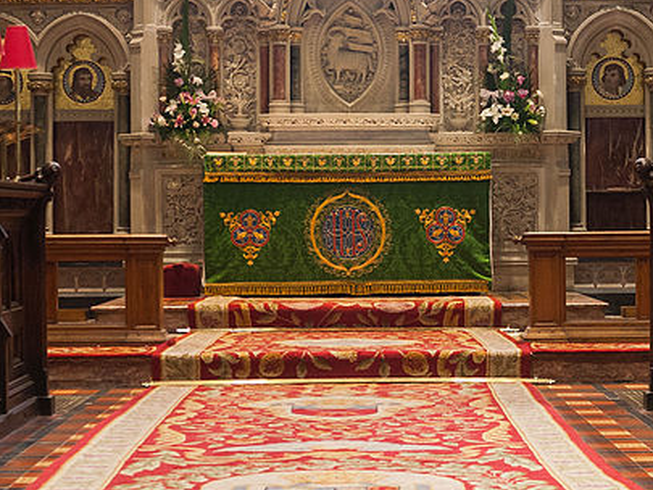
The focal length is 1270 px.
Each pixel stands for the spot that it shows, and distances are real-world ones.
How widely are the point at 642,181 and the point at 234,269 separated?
3.81m

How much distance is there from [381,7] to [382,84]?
2.10ft

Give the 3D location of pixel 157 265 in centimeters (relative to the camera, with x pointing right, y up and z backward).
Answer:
(-100, -12, -759)

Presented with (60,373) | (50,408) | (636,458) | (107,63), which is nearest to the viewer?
(636,458)

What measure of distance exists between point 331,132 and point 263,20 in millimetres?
1081

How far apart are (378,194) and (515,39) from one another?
6.63ft

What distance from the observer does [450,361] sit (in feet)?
22.9

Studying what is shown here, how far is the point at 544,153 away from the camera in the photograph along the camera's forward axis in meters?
9.95

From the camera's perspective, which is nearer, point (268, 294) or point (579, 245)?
point (579, 245)

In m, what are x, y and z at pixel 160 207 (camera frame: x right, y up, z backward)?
(-1.29, 0.29, -9.92)

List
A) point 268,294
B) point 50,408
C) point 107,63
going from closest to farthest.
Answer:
point 50,408
point 268,294
point 107,63

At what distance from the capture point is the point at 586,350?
701 cm

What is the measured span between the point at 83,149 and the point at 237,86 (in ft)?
5.11

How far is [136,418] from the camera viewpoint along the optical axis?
577 cm

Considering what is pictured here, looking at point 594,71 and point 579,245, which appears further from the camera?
point 594,71

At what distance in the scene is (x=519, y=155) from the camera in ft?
32.6

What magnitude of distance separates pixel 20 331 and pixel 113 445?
3.66 feet

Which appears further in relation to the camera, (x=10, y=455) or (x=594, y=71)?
(x=594, y=71)

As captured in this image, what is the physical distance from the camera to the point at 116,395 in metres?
6.61

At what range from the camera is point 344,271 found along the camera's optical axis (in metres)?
9.12

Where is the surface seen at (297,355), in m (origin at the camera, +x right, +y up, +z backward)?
(-0.16, -0.61, -7.01)

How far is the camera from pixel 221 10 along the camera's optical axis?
10.3m

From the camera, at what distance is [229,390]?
6.61 metres
